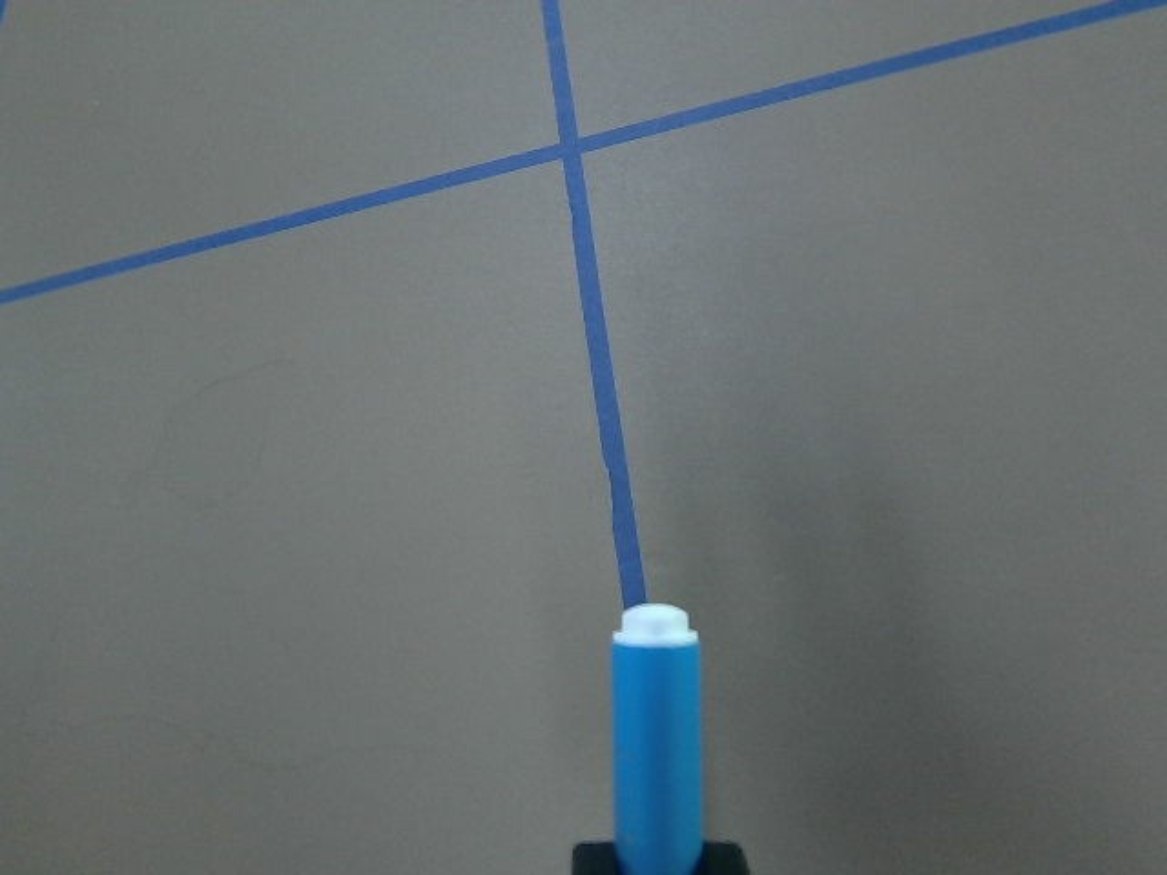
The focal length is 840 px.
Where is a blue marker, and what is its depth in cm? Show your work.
Location: (653, 646)
Endpoints: (616, 739), (699, 738)
Span in the image = sqrt((699 - 616)^2 + (739 - 738)^2) = 83 px
Real span: about 1.6 cm
Depth = focal length * real span / span in the image = 840 * 1.6 / 83 = 16.2 cm
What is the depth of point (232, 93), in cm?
51.9
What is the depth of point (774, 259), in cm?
39.3
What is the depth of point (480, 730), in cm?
33.9
